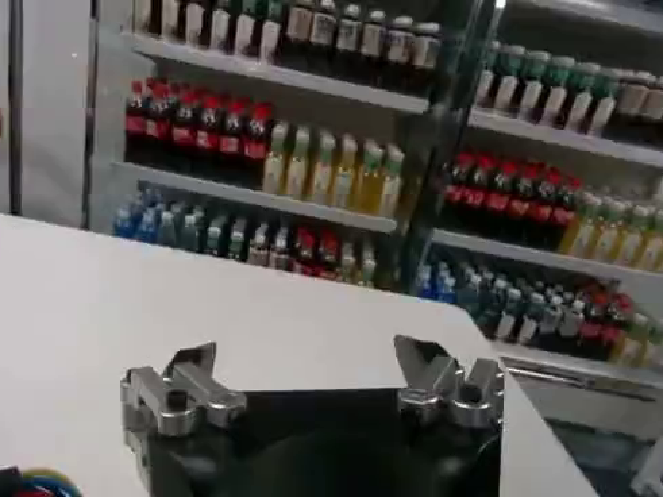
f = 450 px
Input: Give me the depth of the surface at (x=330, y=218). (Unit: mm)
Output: ~1363 mm.
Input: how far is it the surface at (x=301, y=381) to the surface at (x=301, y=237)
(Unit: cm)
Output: ~103.8 cm.
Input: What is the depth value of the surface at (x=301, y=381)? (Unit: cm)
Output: ~43.2 cm.
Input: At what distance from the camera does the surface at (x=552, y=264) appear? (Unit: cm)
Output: ~144.9 cm.
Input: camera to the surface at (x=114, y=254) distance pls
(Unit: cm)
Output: ~58.4 cm.
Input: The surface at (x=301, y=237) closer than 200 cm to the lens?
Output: Yes.
